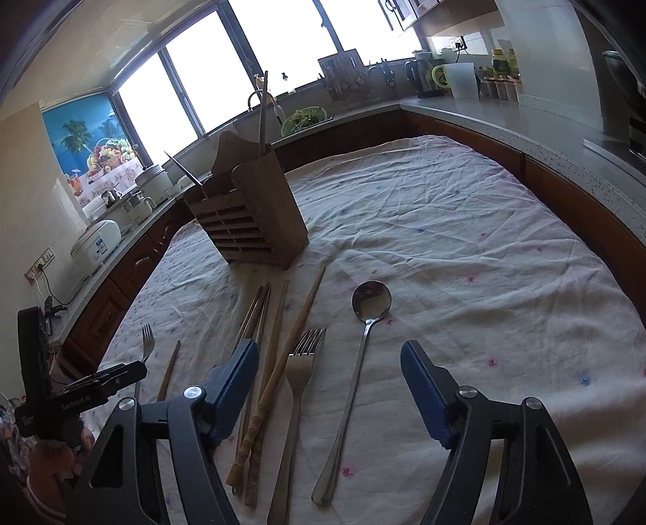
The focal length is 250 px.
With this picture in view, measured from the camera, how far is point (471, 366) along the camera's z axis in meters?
0.141

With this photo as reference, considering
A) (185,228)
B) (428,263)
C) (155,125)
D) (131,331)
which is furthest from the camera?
(155,125)

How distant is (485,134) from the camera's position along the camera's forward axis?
0.379 m

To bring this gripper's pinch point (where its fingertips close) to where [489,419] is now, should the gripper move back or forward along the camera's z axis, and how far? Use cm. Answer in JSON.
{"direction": "back", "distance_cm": 7.4}

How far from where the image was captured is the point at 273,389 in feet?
0.600

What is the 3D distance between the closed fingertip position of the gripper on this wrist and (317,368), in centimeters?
7.0

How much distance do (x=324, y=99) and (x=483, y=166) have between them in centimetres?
147.5

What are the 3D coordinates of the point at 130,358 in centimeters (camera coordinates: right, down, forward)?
(-32.2, 13.2, 29.3)

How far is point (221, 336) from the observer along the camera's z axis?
0.845 feet

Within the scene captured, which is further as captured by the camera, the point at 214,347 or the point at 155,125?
the point at 155,125

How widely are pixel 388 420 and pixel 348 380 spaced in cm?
4.4

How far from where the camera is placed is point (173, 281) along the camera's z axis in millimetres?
425

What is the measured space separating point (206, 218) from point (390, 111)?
110.6cm

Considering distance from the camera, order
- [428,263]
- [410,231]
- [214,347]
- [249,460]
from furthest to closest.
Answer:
[410,231]
[214,347]
[428,263]
[249,460]

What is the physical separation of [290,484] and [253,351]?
105mm

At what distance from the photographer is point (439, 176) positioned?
348 mm

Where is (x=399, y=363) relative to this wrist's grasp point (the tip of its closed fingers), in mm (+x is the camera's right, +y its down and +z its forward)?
(50, 26, 37)

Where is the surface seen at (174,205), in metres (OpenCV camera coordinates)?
(-0.976, -0.454, 1.317)

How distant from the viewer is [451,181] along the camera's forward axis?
325 mm

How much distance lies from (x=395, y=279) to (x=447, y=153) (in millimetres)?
345

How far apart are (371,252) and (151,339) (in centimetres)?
34.3

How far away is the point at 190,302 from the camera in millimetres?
338

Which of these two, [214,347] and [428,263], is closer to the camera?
[428,263]

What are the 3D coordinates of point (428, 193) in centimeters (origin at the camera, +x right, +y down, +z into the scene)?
(14.3, -12.0, 32.1)

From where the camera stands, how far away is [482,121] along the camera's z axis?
371 mm

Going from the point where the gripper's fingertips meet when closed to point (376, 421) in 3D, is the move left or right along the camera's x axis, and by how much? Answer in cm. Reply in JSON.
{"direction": "right", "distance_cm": 3.0}

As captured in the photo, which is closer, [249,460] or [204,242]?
[249,460]
